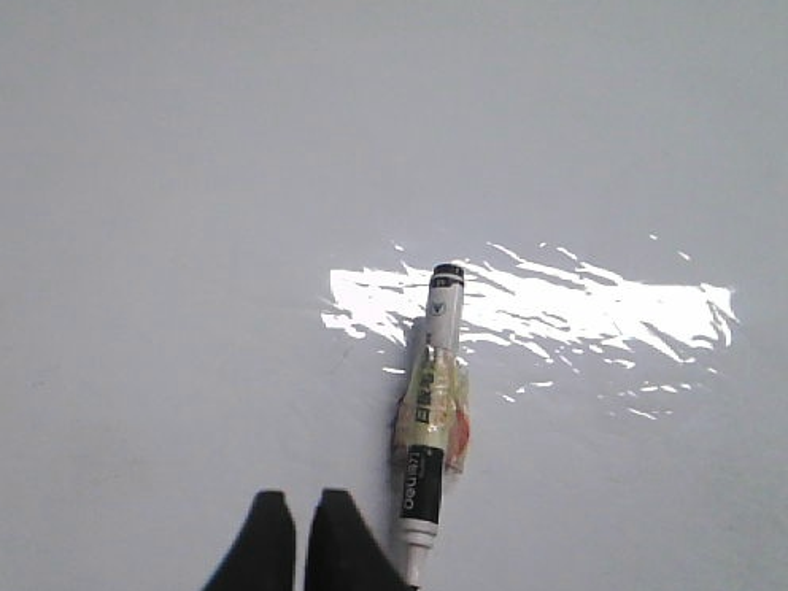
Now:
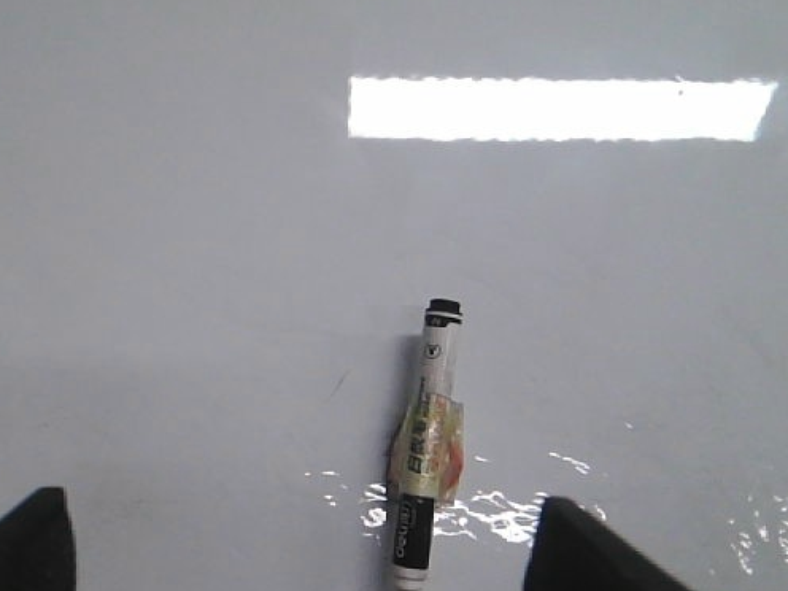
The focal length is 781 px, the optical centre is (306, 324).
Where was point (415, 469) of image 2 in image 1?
[423, 420]
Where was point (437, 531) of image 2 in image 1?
[446, 497]
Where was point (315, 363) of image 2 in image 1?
[320, 338]
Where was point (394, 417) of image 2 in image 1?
[399, 389]
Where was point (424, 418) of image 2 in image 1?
[431, 370]
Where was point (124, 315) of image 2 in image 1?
[134, 288]
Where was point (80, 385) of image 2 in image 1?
[84, 348]
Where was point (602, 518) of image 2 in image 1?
[616, 497]
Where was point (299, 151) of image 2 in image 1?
[307, 159]
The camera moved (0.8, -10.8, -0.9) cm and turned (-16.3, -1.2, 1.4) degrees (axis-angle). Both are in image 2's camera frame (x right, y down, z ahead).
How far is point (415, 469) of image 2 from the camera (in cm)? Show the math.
Match in image 1: (423, 420)
Lens distortion: small
With the camera's turn undone = (423, 420) rotated by (16.3, 1.2, -1.4) degrees = (440, 193)
Parallax in y = 193 − 469 = -276 px
Pixels from centre = 193 − 324 = -131 px
Depth = (focal length × move down − pixels from centre × move ahead) ÷ parallax = (781 × (-10.8) − (-131) × (-0.9)) ÷ (-276) = (-8434.8 − 117.9) ÷ (-276) = -8552.7 ÷ (-276) = 31.0 cm
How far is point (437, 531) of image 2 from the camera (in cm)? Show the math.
Match in image 1: (446, 497)
Lens distortion: small
With the camera's turn undone = (446, 497) rotated by (16.3, 1.2, -1.4) degrees = (461, 269)
Parallax in y = 269 − 531 = -262 px
Pixels from centre = 269 − 324 = -55 px
Depth = (focal length × move down − pixels from centre × move ahead) ÷ parallax = (781 × (-10.8) − (-55) × (-0.9)) ÷ (-262) = (-8434.8 − 49.5) ÷ (-262) = -8484.3 ÷ (-262) = 32.4 cm
